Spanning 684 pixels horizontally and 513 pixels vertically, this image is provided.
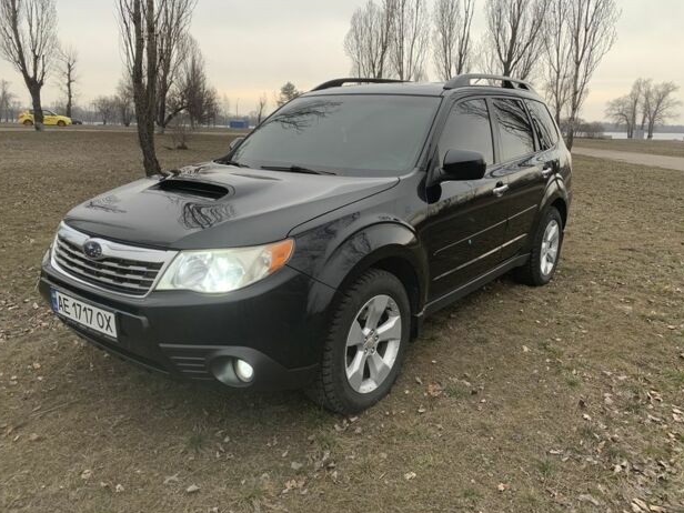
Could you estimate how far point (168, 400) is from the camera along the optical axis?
2989mm

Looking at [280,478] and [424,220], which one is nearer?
[280,478]

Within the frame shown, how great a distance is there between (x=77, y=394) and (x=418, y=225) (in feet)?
7.15

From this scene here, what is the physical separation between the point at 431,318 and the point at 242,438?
2.04 metres

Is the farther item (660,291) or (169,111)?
(169,111)

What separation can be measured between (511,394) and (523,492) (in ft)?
2.77

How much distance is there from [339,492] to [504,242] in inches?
95.9

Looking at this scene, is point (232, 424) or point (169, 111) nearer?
point (232, 424)

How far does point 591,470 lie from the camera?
2501 millimetres

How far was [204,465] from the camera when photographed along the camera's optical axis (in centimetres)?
248

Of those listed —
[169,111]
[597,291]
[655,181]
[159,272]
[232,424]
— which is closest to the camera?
[159,272]

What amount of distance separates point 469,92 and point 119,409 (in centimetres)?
301

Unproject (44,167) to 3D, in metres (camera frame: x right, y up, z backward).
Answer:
(-7.28, 2.19, -13.06)

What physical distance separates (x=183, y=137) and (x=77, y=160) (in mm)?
7051

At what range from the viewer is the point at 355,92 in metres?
3.83

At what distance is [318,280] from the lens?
2.38 meters

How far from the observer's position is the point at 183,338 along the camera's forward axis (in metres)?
2.26

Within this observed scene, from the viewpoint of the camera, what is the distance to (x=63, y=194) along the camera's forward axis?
9333mm

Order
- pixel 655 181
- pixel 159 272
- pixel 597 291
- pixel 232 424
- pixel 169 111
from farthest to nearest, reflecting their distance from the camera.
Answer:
pixel 169 111
pixel 655 181
pixel 597 291
pixel 232 424
pixel 159 272

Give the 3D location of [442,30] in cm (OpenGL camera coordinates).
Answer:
(476, 1071, -2522)

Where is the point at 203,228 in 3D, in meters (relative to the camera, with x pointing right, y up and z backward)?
(-0.61, 0.12, -2.34)

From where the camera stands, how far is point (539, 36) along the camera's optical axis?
21.1 metres

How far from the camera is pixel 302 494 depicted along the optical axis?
2330mm
